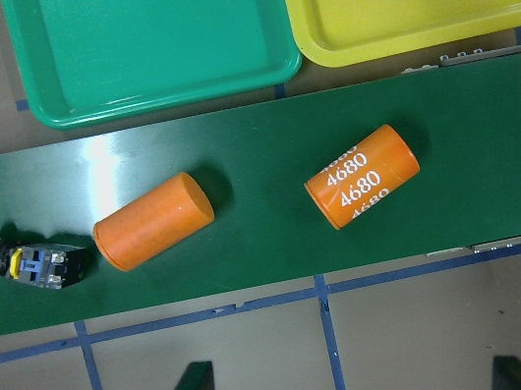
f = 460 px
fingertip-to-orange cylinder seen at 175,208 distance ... 9.2 inches
